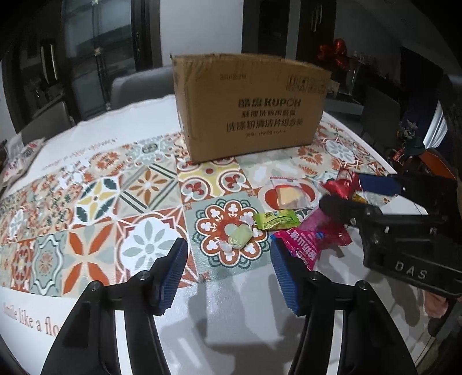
Does nudging the pink packet at pixel <310, 239> toward the right edge of the picture mean closing in on the pale green candy at pixel <239, 236> sideways?
No
Which side of centre, right or left, is the only one the pink packet at pixel <310, 239> is present in?
Right
